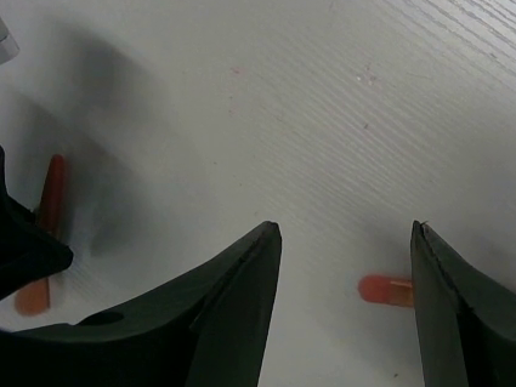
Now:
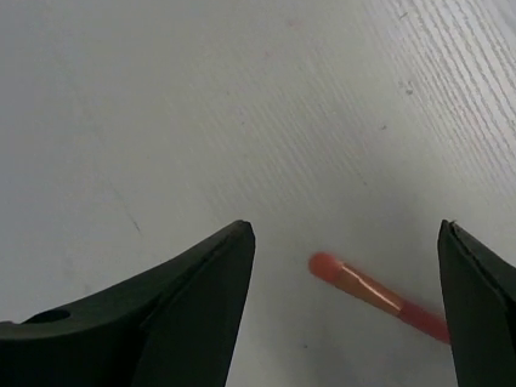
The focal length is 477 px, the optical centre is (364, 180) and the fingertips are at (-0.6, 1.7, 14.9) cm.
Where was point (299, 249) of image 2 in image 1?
[350, 274]
